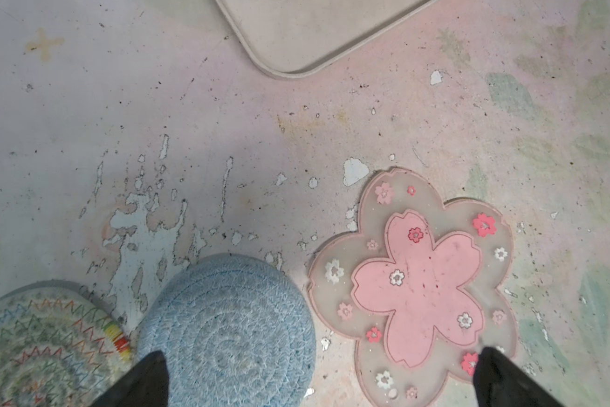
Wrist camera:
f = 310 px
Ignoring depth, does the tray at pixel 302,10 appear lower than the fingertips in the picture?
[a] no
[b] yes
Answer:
[a] no
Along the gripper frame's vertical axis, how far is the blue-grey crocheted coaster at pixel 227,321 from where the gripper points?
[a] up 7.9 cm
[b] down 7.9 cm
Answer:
[b] down 7.9 cm
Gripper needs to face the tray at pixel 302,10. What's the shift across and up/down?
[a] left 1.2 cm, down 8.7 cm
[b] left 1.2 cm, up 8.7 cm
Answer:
[b] left 1.2 cm, up 8.7 cm
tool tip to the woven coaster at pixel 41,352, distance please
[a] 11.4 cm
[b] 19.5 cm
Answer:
[b] 19.5 cm
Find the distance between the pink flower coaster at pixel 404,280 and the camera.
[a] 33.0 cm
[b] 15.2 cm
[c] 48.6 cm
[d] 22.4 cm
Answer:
[d] 22.4 cm
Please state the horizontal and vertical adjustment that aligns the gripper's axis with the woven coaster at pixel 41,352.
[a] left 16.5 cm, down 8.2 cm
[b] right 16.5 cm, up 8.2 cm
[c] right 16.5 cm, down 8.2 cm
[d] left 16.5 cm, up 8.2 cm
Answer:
[a] left 16.5 cm, down 8.2 cm
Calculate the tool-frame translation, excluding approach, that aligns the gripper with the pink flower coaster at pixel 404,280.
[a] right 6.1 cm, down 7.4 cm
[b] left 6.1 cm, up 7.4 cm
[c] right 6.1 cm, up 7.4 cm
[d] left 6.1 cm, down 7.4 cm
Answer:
[a] right 6.1 cm, down 7.4 cm
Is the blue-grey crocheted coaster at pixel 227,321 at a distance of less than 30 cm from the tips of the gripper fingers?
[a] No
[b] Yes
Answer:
[b] Yes
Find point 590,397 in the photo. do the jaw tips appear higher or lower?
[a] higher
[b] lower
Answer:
[a] higher
